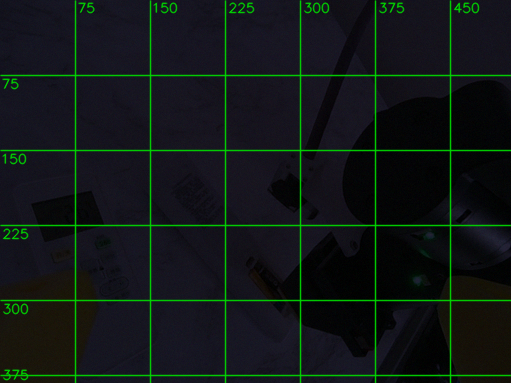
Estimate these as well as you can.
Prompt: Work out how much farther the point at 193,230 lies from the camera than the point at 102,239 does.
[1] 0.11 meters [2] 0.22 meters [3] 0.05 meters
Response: [3] 0.05 meters

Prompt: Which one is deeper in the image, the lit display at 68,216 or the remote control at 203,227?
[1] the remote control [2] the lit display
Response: [1] the remote control

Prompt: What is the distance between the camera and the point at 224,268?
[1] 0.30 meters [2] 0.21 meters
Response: [1] 0.30 meters

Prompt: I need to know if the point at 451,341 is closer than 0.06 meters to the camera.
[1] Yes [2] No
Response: [2] No

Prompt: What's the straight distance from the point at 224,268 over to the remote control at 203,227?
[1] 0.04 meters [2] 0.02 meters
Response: [1] 0.04 meters

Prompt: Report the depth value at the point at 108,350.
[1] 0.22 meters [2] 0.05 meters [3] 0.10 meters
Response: [1] 0.22 meters

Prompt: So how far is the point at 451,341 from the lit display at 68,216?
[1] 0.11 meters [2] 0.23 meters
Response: [2] 0.23 meters

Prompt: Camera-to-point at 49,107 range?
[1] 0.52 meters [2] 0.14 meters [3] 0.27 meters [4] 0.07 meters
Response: [3] 0.27 meters

